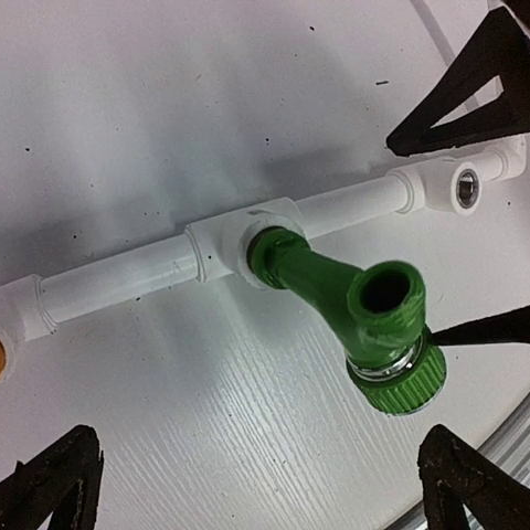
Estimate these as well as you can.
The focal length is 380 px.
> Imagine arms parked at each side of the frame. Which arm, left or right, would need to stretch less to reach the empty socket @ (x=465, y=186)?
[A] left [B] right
[B] right
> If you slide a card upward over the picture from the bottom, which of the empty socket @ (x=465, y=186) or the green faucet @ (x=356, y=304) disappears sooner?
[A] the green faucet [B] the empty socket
[A] the green faucet
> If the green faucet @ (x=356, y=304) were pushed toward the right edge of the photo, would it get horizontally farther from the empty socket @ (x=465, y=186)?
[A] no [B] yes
[A] no
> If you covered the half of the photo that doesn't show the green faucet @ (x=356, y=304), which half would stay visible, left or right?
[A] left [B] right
[B] right
